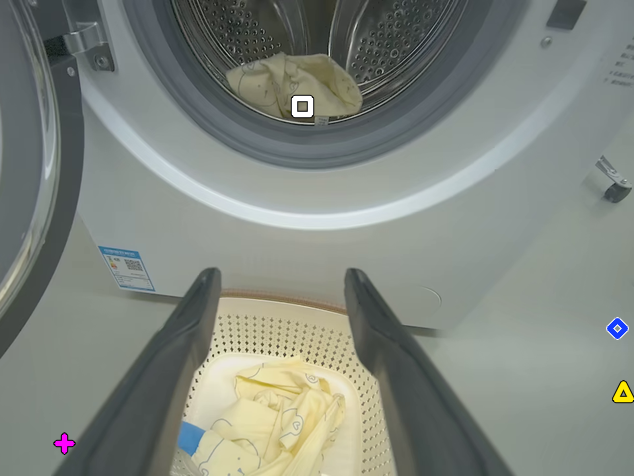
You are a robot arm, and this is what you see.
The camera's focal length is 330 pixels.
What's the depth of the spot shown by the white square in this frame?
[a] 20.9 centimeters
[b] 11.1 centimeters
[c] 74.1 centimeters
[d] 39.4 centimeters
d
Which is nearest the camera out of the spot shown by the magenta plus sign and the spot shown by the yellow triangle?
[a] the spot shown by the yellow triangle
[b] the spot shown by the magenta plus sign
b
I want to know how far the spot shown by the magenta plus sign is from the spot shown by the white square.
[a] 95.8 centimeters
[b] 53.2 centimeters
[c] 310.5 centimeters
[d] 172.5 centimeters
b
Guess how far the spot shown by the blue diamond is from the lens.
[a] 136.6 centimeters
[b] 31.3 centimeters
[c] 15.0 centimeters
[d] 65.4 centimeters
d
